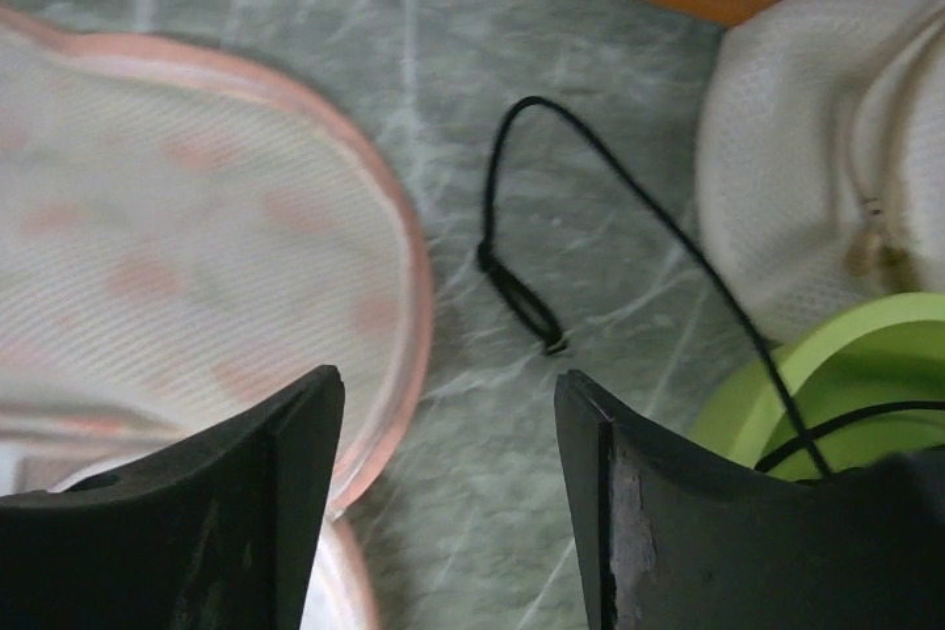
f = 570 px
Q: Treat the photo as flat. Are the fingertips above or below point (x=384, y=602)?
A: above
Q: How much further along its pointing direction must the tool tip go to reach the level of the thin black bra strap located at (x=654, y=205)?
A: 11.0 centimetres
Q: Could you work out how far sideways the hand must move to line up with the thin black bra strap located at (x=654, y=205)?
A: right by 8.4 centimetres
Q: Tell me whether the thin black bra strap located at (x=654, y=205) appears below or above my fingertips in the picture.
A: above
